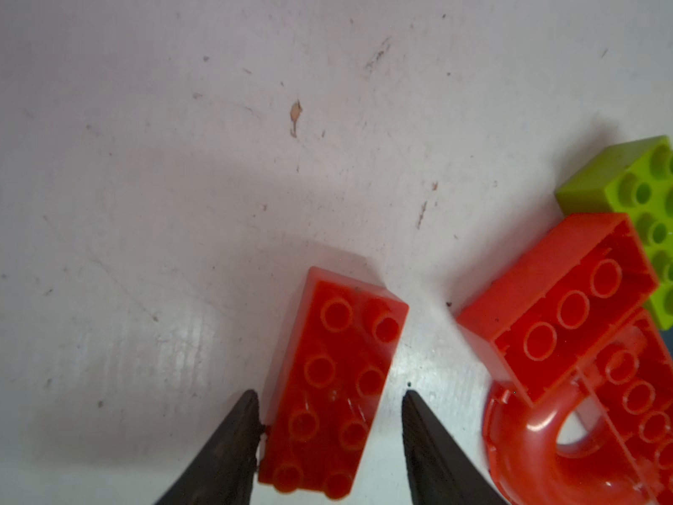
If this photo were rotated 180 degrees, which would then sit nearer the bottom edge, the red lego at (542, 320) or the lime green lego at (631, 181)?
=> the lime green lego
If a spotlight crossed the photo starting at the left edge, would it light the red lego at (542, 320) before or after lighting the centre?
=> after
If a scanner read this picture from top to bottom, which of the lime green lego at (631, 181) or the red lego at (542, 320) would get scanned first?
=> the lime green lego
